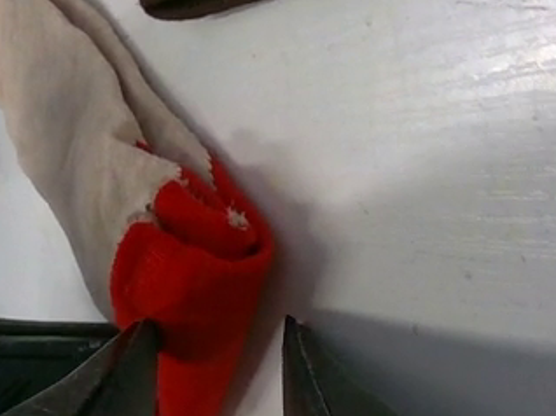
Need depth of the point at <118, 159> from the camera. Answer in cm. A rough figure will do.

17

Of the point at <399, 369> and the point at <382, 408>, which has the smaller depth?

point at <382, 408>

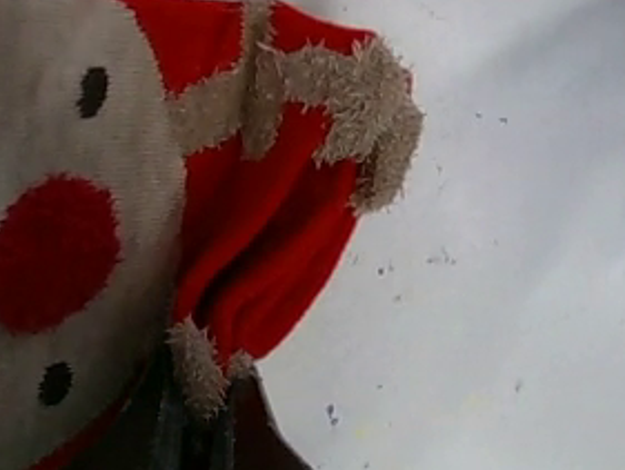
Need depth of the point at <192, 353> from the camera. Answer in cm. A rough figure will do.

13

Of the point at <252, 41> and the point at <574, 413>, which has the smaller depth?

point at <252, 41>

